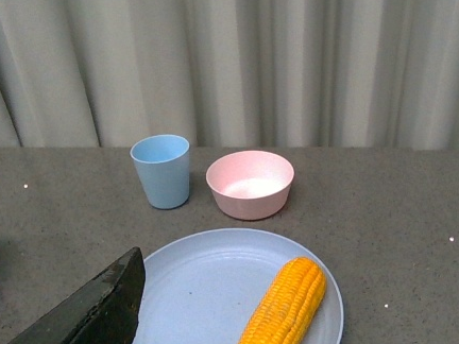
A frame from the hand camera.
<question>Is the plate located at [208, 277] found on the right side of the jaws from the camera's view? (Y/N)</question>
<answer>N</answer>
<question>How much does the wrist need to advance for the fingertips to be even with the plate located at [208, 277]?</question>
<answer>26.4 centimeters</answer>
